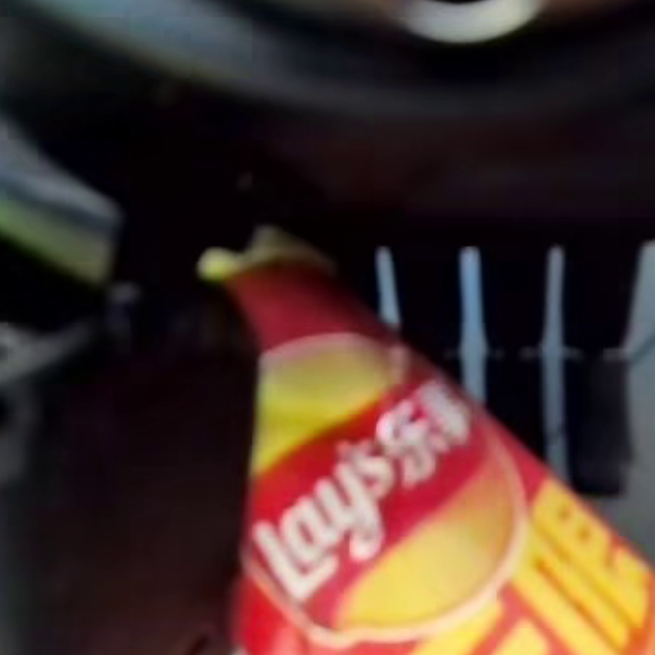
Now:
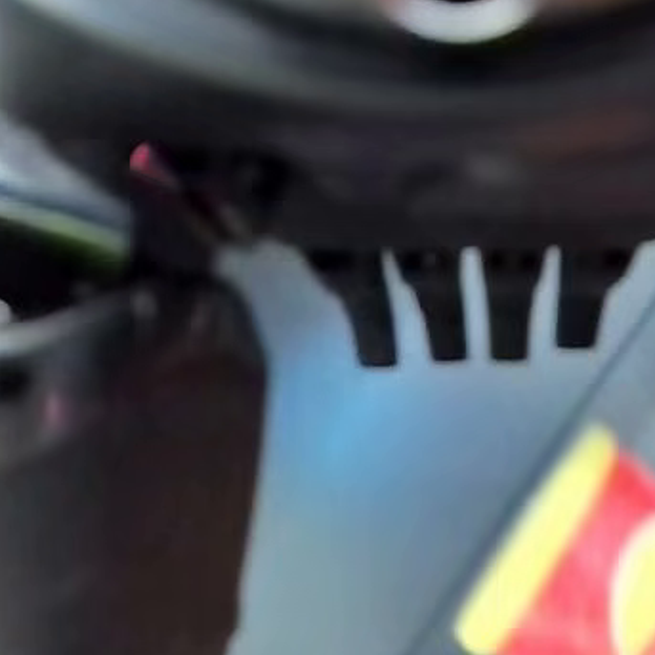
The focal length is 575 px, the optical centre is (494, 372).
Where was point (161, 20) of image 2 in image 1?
on the gripper
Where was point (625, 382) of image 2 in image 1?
out of view
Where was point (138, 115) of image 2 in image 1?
on the gripper
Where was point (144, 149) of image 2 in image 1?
on the gripper
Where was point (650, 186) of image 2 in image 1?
on the gripper
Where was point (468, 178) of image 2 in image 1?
on the gripper
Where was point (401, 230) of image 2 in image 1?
on the gripper
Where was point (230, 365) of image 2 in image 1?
on the gripper
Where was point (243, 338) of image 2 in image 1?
on the gripper
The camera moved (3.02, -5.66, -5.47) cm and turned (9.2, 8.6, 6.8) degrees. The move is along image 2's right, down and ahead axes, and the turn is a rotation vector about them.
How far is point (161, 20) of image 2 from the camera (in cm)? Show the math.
Match in image 1: it moves with the camera, so can't triangulate
Estimated depth ~ 4.4 cm
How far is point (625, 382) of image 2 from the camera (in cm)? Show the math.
Match in image 1: out of view, so can't triangulate
Estimated depth ~ 28.3 cm
